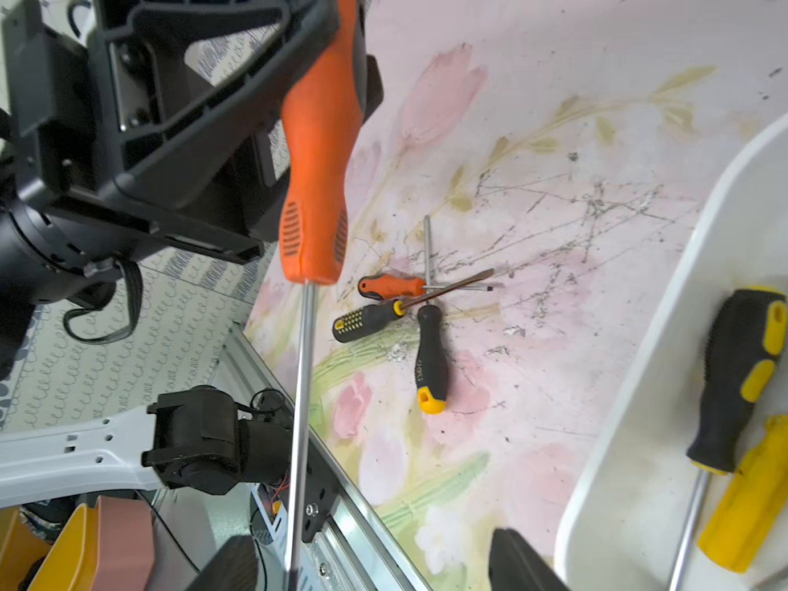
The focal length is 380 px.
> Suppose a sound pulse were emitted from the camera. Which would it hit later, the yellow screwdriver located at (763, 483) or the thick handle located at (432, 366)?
The thick handle.
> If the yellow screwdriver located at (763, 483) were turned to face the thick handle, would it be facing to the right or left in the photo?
Left.
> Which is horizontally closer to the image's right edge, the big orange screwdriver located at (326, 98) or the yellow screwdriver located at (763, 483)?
The yellow screwdriver.
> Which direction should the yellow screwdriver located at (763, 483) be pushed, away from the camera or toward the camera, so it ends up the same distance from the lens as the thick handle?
Away from the camera.
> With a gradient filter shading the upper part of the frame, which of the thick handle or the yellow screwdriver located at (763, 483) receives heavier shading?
The thick handle.
